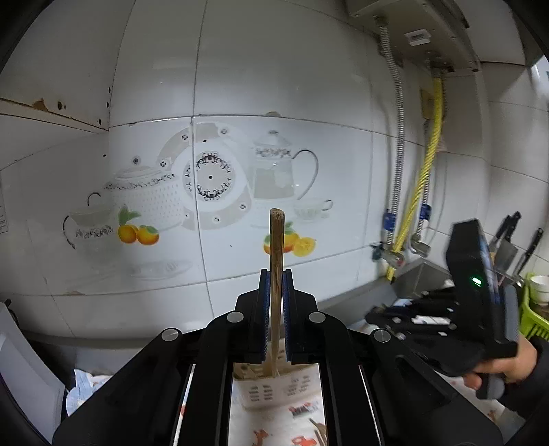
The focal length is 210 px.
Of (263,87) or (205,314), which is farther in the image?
(205,314)

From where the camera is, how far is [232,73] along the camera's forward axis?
0.24 meters

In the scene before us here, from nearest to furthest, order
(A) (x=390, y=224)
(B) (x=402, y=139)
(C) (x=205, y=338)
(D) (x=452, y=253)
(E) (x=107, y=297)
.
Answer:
(C) (x=205, y=338) < (D) (x=452, y=253) < (E) (x=107, y=297) < (B) (x=402, y=139) < (A) (x=390, y=224)

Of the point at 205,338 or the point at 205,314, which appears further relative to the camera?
the point at 205,314

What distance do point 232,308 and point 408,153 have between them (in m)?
0.53

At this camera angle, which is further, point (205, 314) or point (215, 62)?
point (205, 314)

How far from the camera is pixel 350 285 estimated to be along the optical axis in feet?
1.54

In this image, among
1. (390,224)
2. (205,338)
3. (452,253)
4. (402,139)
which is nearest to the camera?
(205,338)

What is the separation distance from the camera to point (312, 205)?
14.14 inches

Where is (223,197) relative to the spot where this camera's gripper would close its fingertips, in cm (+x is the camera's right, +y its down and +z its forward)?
(-7.6, -6.9, 16.5)

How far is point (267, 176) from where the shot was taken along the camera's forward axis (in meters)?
0.31

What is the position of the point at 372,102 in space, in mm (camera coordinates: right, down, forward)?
(195, -244, 349)

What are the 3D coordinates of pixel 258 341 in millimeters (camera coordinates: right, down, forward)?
(-7, 45, 70)

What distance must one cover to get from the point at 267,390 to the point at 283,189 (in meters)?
0.32

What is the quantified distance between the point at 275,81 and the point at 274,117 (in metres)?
0.06

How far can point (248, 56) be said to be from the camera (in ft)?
0.80

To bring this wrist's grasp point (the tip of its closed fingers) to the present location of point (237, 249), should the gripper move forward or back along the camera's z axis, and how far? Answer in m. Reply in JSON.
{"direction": "forward", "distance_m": 0.197}

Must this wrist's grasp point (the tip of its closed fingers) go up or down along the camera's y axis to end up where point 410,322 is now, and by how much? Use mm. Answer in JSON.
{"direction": "down", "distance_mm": 65}

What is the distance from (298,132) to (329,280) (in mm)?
301

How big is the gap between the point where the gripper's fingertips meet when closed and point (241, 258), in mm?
213

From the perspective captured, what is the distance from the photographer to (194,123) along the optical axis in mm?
248

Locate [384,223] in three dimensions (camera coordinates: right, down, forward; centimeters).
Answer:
(24.3, 0.4, 43.5)

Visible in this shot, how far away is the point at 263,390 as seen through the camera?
24.5 cm

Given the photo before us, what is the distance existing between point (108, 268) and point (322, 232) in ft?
1.24

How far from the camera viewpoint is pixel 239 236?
32.2cm

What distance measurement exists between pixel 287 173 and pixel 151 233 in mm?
224

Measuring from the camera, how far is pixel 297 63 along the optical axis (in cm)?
27.4
